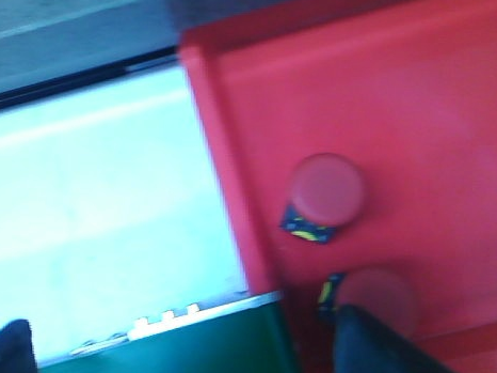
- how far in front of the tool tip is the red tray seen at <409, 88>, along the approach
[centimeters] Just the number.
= 24.5
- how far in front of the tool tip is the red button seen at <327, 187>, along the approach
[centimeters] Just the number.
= 14.5
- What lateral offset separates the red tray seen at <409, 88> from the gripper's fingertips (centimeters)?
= 14.7 right
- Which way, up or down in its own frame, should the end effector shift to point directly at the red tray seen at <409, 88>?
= up
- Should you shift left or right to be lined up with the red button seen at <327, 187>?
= right
